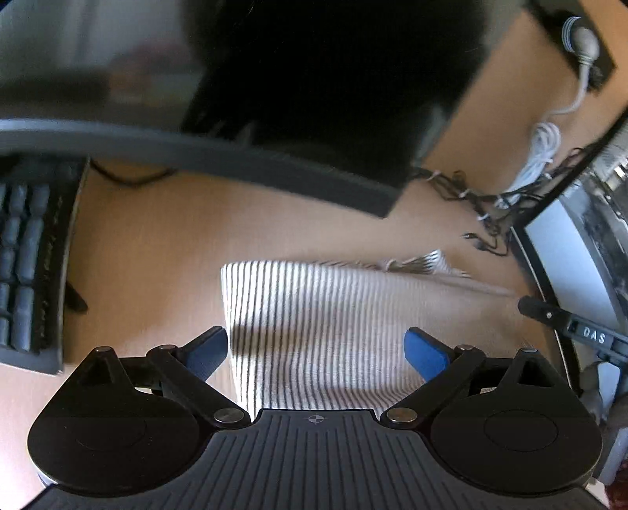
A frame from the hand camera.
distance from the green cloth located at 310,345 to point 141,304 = Not found.
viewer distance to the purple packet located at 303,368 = Can't see any purple packet.
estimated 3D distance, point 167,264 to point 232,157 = 11cm.
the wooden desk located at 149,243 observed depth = 19cm.
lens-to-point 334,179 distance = 14cm.
